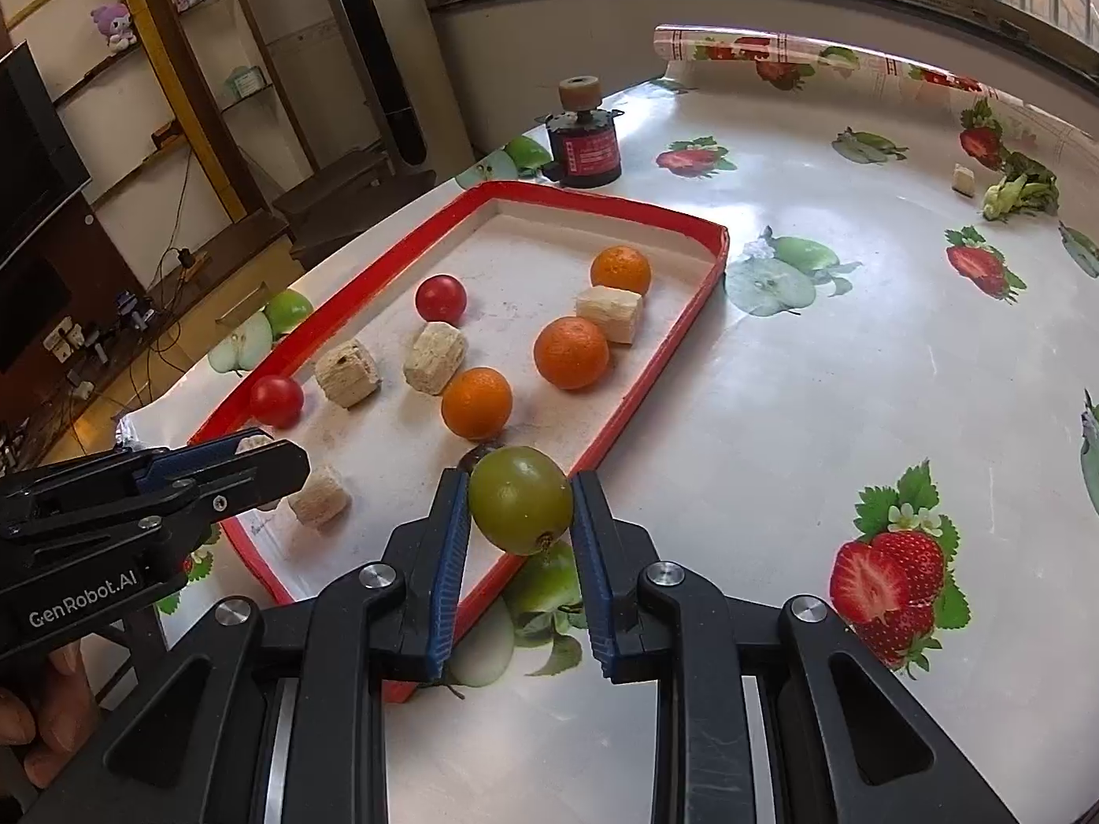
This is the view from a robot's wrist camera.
grip width for the green fruit seen at x=518, y=489 ... 0.9 inches
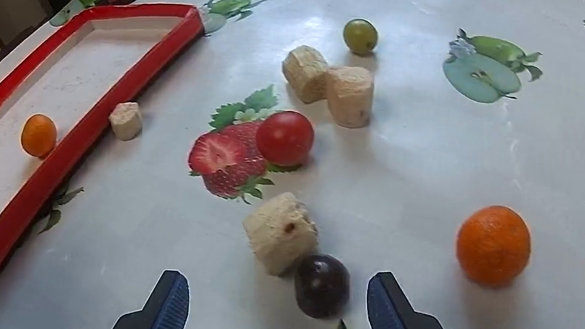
grip width for the tomato seen at x=284, y=138 ... 1.2 inches
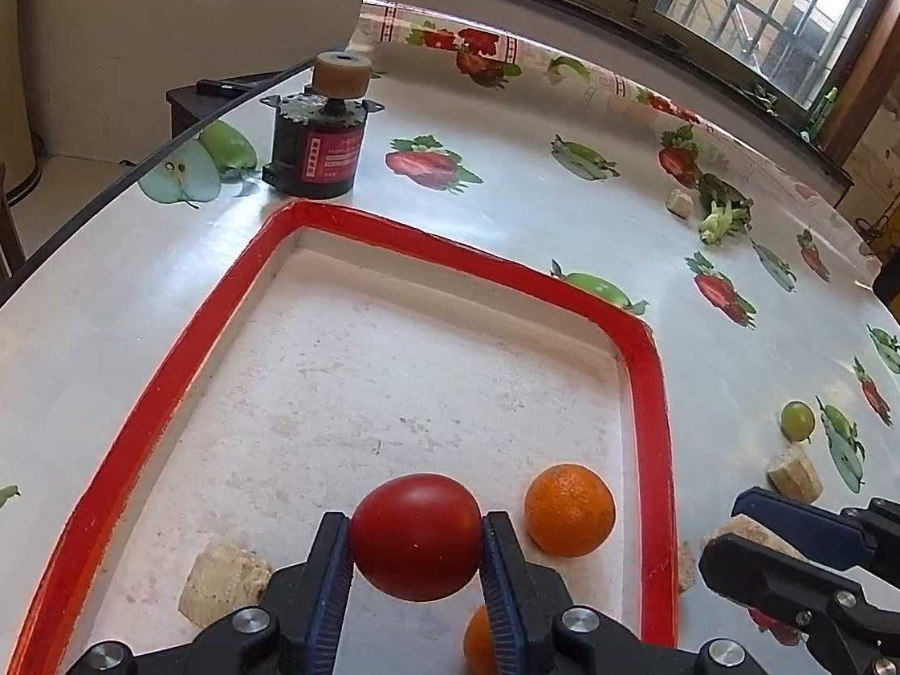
grip width for the red tomato seen at x=418, y=530 ... 1.2 inches
